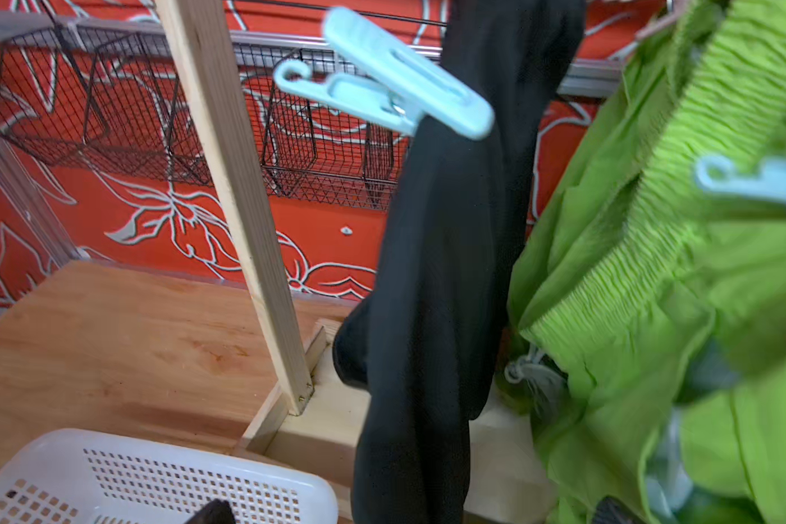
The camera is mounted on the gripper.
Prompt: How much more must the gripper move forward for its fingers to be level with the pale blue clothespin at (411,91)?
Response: 73 mm

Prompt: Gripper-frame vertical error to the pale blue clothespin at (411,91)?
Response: up 91 mm

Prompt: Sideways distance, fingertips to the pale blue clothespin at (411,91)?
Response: left 2 mm

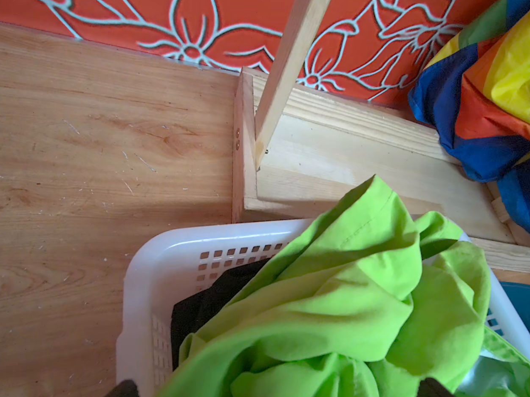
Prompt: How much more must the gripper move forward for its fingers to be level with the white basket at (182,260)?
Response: 113 mm

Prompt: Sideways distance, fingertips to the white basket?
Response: left 68 mm

